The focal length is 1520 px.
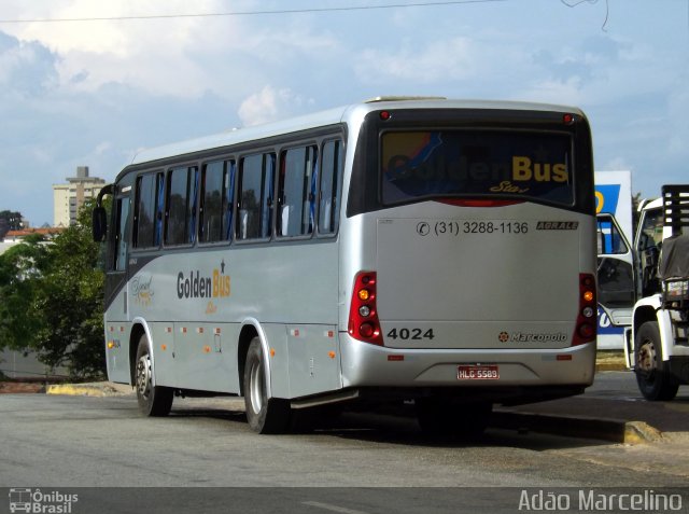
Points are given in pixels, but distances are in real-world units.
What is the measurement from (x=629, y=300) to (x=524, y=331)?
12.8m

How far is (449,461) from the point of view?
13.0m

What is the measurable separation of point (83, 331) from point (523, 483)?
2628 inches

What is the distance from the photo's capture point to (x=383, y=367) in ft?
45.7

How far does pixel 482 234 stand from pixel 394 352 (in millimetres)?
1391

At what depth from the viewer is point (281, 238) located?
51.5 ft

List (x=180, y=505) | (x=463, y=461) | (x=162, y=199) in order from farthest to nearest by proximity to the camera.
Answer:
(x=162, y=199) > (x=463, y=461) > (x=180, y=505)

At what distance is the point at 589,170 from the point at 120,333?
8376 mm

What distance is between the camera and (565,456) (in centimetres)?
1353

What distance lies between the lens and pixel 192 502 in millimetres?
10102

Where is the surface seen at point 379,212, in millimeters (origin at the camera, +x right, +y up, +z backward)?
(323, 407, -14000)

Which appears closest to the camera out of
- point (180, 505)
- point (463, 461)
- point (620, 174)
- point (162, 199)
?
point (180, 505)

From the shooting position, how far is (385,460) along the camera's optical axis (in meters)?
13.1

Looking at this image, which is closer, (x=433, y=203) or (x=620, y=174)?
(x=433, y=203)

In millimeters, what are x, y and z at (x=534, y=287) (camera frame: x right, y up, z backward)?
(1796, -285, -14344)

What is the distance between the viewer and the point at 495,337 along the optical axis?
1422 centimetres

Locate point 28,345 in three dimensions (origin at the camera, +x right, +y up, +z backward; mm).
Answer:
(-13820, -3861, -66375)

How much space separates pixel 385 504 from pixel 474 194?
15.8ft

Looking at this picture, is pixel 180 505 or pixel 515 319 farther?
pixel 515 319

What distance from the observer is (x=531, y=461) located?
1299 cm

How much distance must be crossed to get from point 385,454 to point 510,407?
570 cm

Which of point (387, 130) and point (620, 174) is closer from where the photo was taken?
point (387, 130)

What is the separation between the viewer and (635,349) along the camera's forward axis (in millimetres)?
20609
